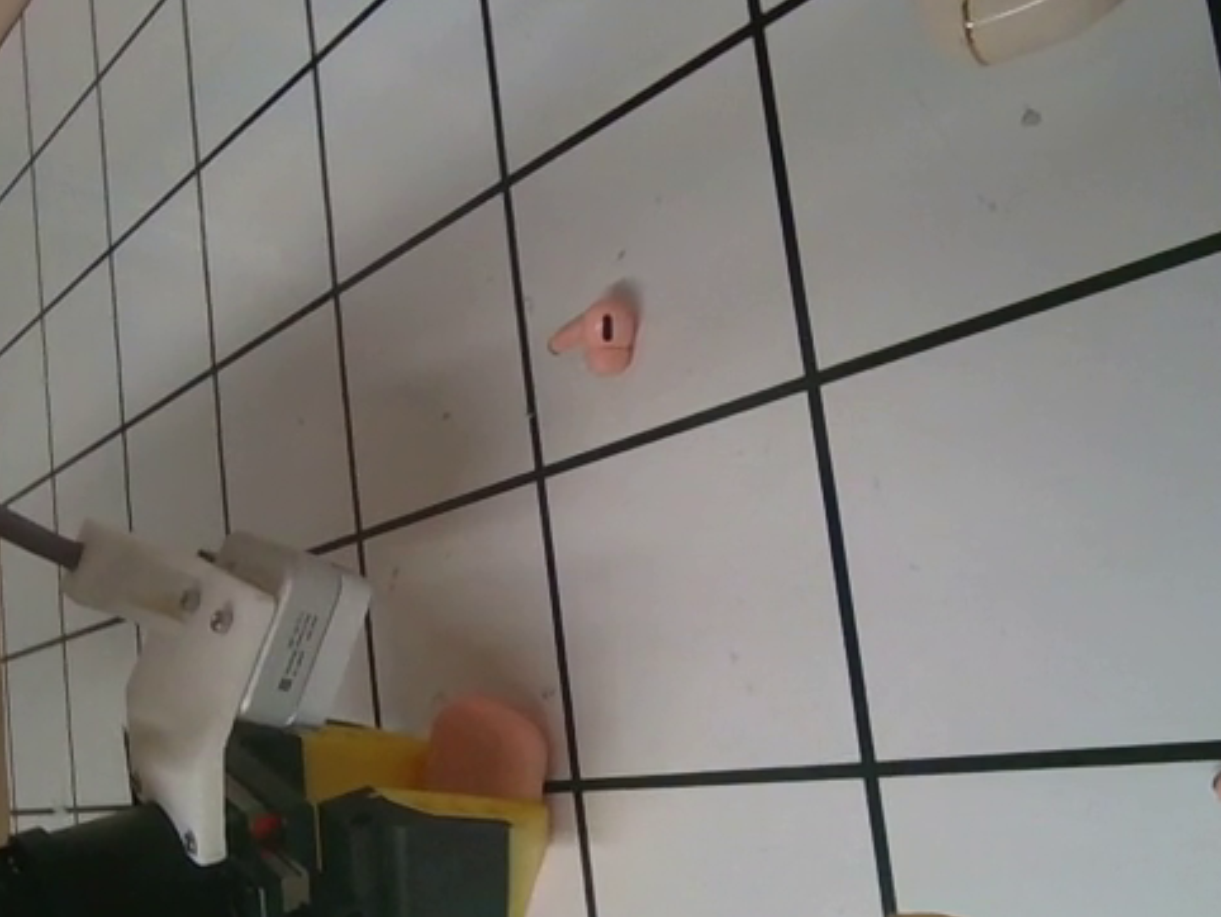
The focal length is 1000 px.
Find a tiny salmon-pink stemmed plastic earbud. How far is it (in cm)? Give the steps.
Position in the image: (604, 328)
Edge pixels: (585, 360), (614, 298)
Apparent size = √((614 - 585)² + (360 - 298)²) = 68 px
Actual size ≈ 2.0 cm
Distance from the camera = focal length × actual size / apparent size = 1000 × 2.0 / 68 = 29.4 cm
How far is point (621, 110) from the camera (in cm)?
30.1
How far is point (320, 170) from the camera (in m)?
0.407
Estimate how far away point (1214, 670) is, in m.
0.199
